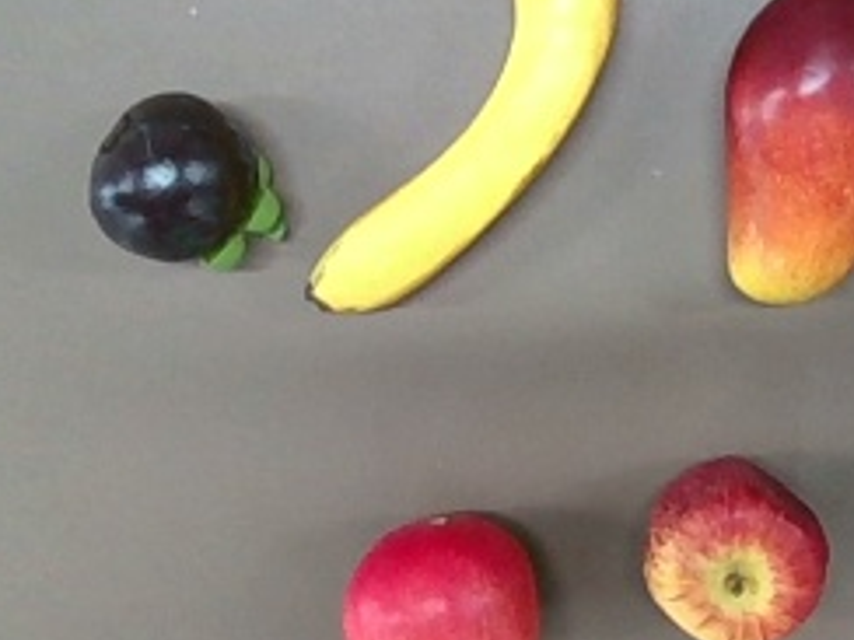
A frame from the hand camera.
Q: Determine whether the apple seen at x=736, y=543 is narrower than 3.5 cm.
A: No.
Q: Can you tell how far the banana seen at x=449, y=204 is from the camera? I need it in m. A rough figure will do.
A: 0.50 m.
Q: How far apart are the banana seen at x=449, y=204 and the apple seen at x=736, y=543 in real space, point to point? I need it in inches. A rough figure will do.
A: 6 in.
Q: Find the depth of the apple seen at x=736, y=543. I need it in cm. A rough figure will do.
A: 50 cm.
